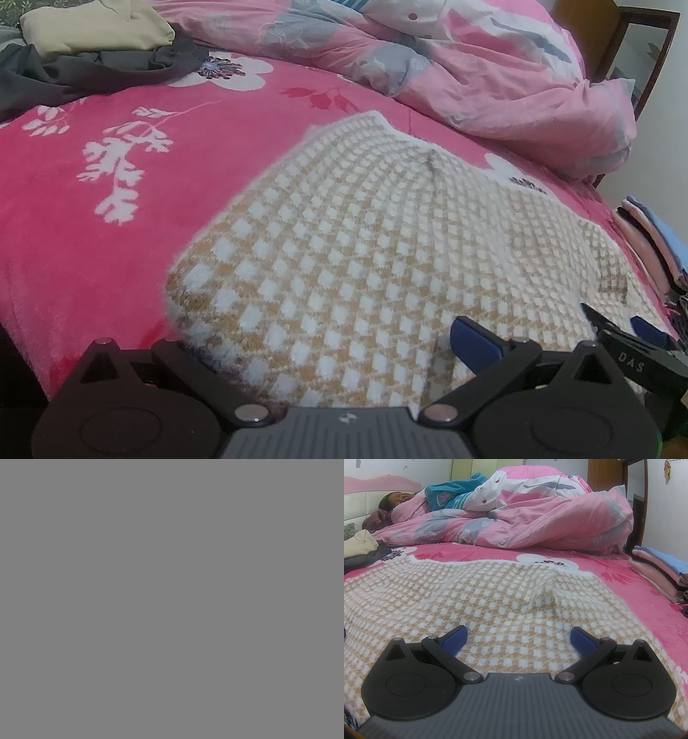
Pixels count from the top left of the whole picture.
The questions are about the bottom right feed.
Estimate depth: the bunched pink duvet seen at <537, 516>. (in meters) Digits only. 0.553
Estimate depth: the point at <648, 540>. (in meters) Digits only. 1.368
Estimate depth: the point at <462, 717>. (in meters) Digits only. 0.037
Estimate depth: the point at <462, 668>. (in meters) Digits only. 0.061
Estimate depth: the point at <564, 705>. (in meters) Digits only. 0.042
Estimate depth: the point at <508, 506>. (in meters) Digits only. 0.647
